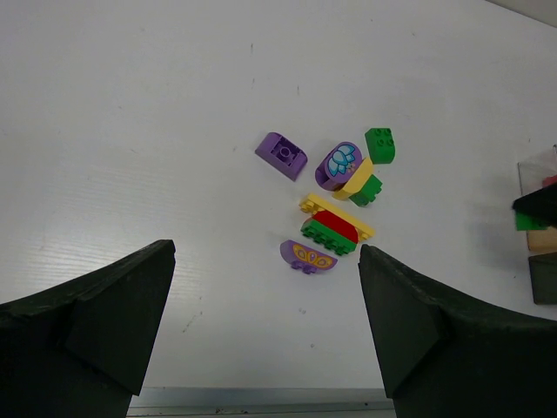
Operator: Horizontally speaking, does the small green brick at (379, 141) need to move left or right to be in the middle of the image?
Robot: Left.
Operator: Which 3D move takes the small green brick at (379, 141) to the green base brick at (314, 230), stated as camera left/right, up/down and forward/back distances? Roughly is fine.
Robot: Left 0.10 metres, down 0.12 metres, back 0.07 metres.
Operator: Is the small green brick at (379, 141) over 0.063 metres wide? True or false?
Robot: False.
